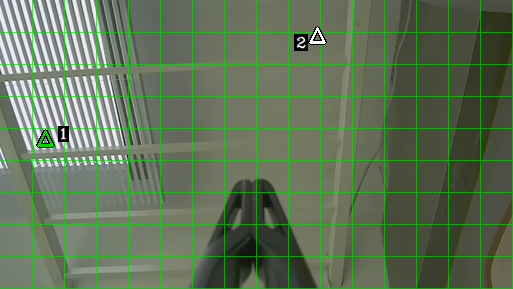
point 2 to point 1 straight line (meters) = 0.91
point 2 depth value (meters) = 0.95
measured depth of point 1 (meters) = 0.98
